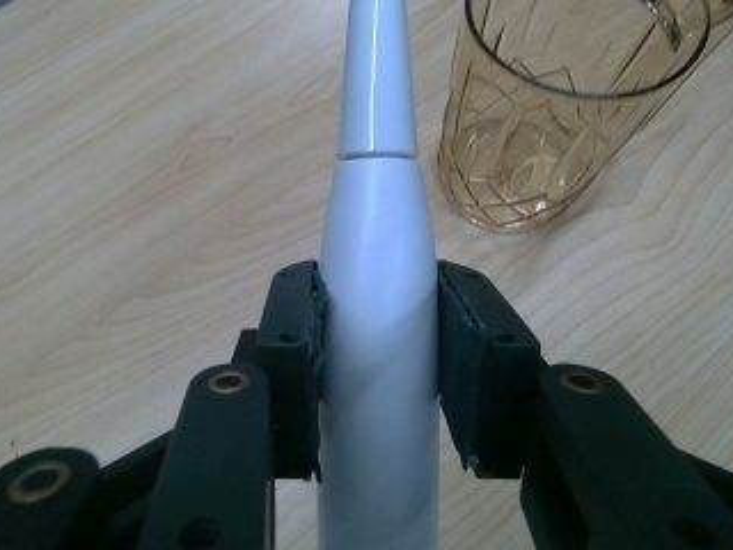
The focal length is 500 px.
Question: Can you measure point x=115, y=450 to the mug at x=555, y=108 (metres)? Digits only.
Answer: 0.220

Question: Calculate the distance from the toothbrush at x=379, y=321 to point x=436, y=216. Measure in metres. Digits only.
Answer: 0.170

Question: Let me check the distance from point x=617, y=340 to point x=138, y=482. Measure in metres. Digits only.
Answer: 0.219

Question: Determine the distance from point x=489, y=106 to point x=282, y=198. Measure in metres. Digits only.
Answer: 0.121

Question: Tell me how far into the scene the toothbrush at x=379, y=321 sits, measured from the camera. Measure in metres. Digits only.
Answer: 0.091

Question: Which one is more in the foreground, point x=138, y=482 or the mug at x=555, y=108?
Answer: point x=138, y=482

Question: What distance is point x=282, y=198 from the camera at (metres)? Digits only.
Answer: 0.257

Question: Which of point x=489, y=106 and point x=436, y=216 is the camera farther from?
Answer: point x=436, y=216

